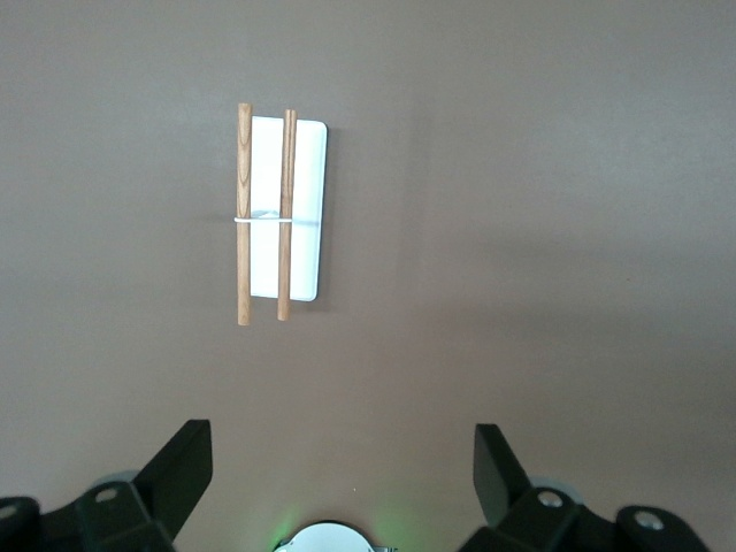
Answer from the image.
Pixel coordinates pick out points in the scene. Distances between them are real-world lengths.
- point (x=675, y=429) → point (x=97, y=137) length: 92 centimetres
- closest to lens, point (x=91, y=528) or point (x=675, y=429): Point (x=91, y=528)
- point (x=308, y=309) distance from point (x=66, y=391): 41 centimetres
- depth reading for point (x=308, y=309): 64 centimetres
- camera depth of point (x=66, y=391): 68 centimetres
- lens-to-point (x=461, y=291) distance: 62 centimetres
- camera depth of point (x=97, y=137): 60 centimetres
